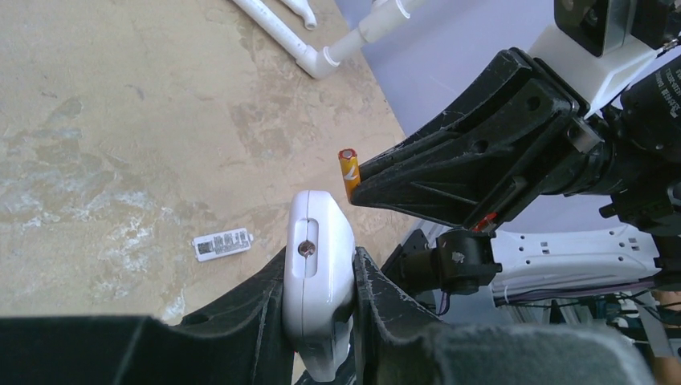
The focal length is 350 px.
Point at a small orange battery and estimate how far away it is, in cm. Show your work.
Location: (346, 156)
Edges: (346, 149), (354, 189)
Apparent size = sqrt((354 - 346)^2 + (189 - 149)^2) = 41 px
True size: about 2.5 cm
Depth = focal length * true size / apparent size = 350 * 2.5 / 41 = 21.3 cm
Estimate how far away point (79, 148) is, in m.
0.282
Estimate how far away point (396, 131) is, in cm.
70.6
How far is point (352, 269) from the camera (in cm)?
11.6
